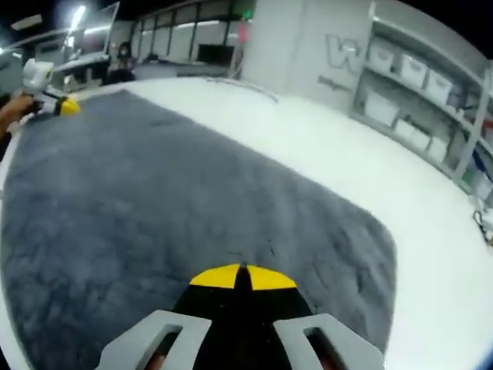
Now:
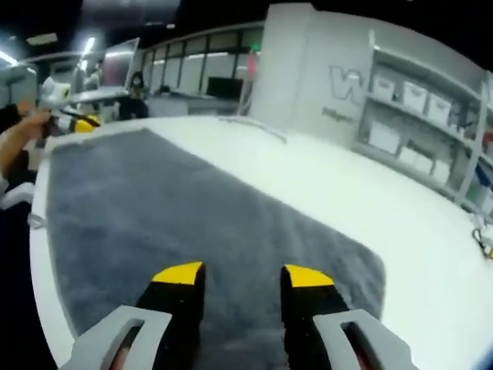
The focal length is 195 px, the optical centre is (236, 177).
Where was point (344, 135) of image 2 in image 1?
[339, 102]
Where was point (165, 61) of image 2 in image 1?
[154, 31]
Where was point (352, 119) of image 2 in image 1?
[348, 88]
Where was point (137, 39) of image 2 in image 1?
[117, 4]
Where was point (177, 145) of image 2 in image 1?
[155, 103]
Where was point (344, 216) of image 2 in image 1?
[344, 179]
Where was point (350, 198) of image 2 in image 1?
[350, 160]
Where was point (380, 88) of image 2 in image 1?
[377, 58]
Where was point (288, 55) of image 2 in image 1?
[282, 22]
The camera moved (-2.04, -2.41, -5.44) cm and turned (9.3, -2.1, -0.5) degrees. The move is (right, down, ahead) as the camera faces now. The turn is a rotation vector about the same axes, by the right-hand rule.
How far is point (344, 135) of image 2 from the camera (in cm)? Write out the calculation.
In image 1: (339, 102)
Lens distortion: too large to triangulate
Depth ≈ 231.7 cm
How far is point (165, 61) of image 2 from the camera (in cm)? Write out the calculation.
In image 1: (154, 31)
Lens distortion: too large to triangulate
Depth ≈ 486.5 cm
